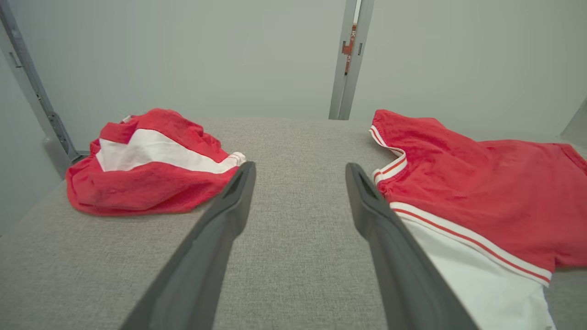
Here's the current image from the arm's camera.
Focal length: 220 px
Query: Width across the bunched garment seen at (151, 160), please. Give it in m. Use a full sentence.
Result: From the image, the width of the bunched garment seen at (151, 160) is estimated at 0.112 meters.
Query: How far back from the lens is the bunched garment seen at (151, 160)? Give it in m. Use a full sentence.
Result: The camera is separated from the bunched garment seen at (151, 160) by 0.213 meters.
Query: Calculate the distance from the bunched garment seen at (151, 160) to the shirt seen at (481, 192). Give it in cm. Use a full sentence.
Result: The straight-line distance between the bunched garment seen at (151, 160) and the shirt seen at (481, 192) is 36.5 centimeters.
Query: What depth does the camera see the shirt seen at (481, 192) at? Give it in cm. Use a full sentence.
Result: The camera is separated from the shirt seen at (481, 192) by 25.8 centimeters.
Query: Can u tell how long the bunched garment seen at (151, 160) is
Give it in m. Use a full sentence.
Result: The true length of the bunched garment seen at (151, 160), not its pixel size, is 0.234 meters.
